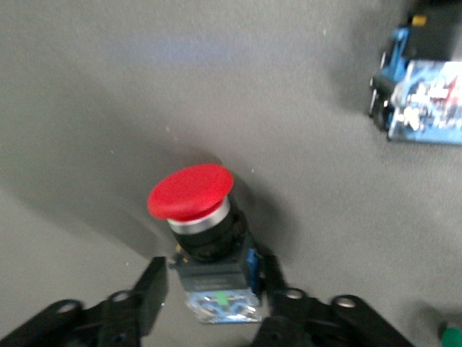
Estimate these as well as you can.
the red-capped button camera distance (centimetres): 11.3
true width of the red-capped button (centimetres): 3.7
